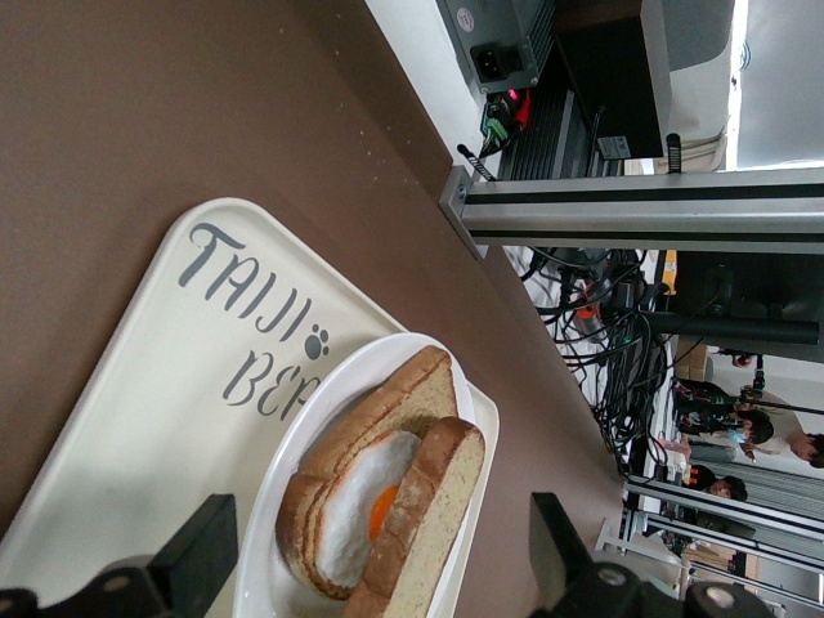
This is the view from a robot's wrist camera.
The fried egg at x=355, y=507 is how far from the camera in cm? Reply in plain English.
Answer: It's 27 cm away.
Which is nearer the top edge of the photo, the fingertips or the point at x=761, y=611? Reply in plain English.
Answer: The fingertips are nearer the top of the photo than the point at x=761, y=611.
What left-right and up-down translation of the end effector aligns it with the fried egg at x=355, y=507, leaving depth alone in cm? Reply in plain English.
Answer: The offset is 2 cm left and 5 cm down.
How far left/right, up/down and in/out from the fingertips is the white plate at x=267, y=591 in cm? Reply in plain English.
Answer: 7 cm left, 10 cm down and 9 cm forward in the gripper frame.
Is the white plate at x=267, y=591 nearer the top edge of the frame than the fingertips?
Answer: No.
